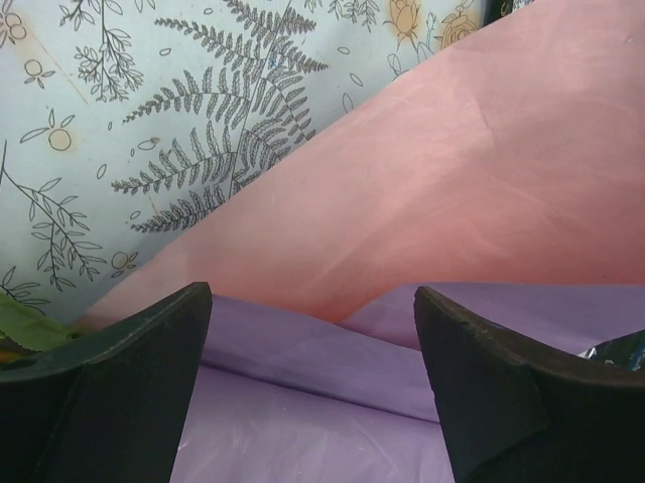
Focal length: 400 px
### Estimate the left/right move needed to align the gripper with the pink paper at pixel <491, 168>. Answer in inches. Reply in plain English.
The arm's lateral step to align the jaws with the pink paper at pixel <491, 168> is 3.3 inches to the right.

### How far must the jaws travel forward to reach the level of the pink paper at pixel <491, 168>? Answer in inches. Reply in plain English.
Along the gripper's pointing direction, the pink paper at pixel <491, 168> lies ahead of the fingertips by 2.5 inches.

